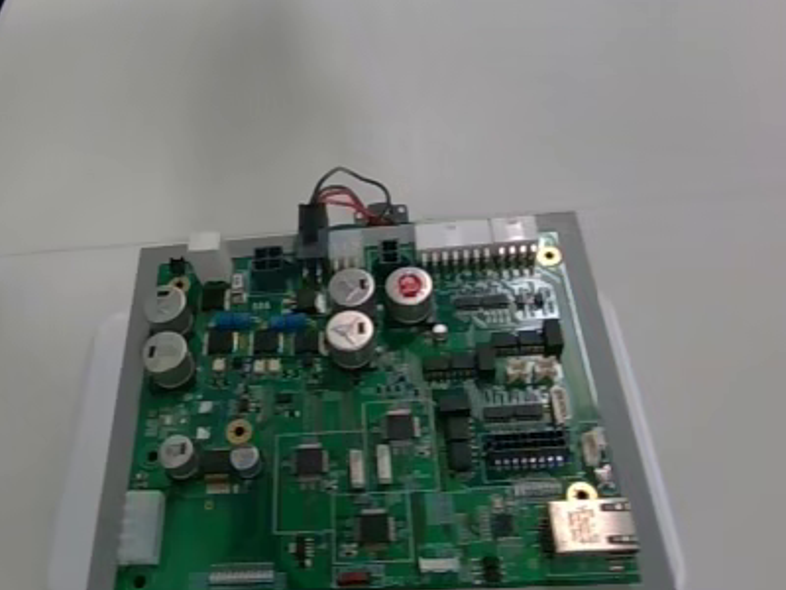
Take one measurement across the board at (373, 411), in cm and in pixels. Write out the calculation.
Real size ~ 16.9 cm
Edge pixels: (138, 417), (595, 406)
Size in the image = sqrt((595 - 138)**2 + (417 - 406)**2) = 457 px
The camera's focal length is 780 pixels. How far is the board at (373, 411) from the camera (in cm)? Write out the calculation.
Distance = focal length * real size / size in the image = 780 * 16.9 / 457 = 28.8 cm
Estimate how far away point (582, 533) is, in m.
0.238
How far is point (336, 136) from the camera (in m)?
0.585
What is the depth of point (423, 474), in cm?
26.9
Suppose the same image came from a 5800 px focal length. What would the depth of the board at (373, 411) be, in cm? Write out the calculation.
Distance = focal length * real size / size in the image = 5800 * 16.9 / 457 = 214.5 cm
